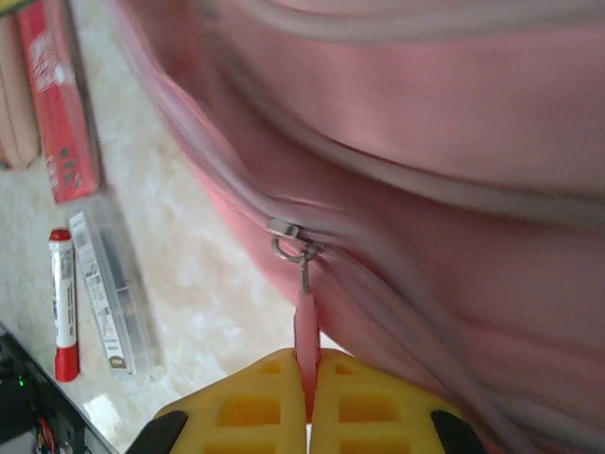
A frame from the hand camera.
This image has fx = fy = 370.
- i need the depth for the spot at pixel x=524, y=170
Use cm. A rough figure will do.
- 11cm
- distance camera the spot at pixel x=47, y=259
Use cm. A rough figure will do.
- 35cm
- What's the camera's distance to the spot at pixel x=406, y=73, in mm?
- 125mm
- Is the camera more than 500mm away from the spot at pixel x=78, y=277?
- Nope
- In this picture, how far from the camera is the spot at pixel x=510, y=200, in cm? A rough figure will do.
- 11cm
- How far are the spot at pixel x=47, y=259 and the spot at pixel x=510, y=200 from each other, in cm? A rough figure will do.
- 38cm
